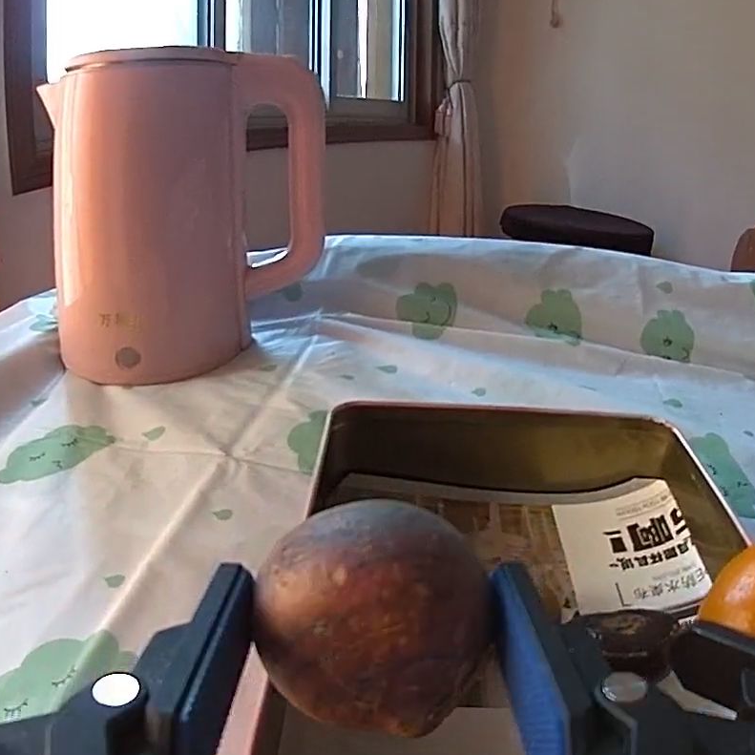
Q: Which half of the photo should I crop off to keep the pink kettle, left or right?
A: right
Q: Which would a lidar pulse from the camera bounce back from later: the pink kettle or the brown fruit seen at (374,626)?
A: the pink kettle
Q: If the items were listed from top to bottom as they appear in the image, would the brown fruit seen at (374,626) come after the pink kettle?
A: yes
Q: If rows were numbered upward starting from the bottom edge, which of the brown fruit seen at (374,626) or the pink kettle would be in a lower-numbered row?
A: the brown fruit
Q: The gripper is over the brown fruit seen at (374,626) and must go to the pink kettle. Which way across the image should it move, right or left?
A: left
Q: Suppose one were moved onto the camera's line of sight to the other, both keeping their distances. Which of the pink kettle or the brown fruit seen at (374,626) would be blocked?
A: the pink kettle
